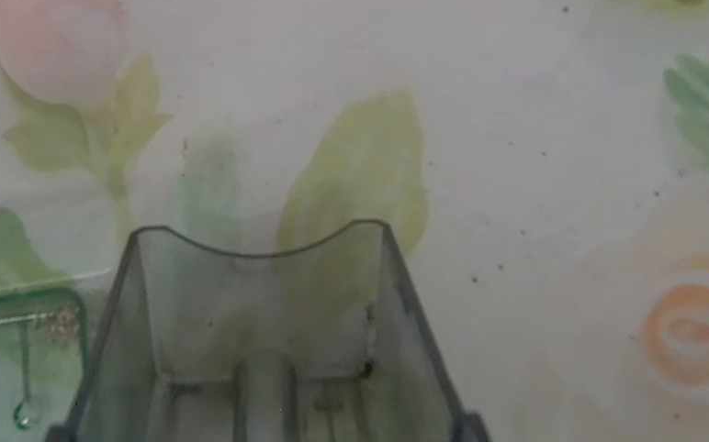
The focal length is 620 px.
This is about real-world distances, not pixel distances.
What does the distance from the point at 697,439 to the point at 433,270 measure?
66 millimetres

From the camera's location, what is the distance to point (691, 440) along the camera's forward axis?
0.514ft

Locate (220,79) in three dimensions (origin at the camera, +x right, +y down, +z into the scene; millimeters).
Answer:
(-34, -33, 146)

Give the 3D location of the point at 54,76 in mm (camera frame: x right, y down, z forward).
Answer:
(-75, -33, 141)

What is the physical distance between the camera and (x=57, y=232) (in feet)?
0.465

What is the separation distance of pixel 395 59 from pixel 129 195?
0.235ft

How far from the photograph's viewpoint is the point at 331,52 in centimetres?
14.8

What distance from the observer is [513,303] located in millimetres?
153

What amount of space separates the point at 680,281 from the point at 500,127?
0.051 m

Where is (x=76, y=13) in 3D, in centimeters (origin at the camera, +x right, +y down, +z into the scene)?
(-7.1, -4.9, 14.2)

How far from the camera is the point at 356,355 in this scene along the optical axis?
0.149 metres

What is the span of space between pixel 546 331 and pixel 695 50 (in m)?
0.072

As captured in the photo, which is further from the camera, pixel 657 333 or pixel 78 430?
pixel 657 333

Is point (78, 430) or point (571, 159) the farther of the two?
point (571, 159)

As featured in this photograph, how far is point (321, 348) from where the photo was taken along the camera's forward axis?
14.8 centimetres

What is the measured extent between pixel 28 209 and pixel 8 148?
0.015 m

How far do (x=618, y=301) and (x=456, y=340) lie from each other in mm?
38

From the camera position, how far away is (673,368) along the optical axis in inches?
6.16

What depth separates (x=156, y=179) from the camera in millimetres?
144

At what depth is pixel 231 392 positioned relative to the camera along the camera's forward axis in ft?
0.474
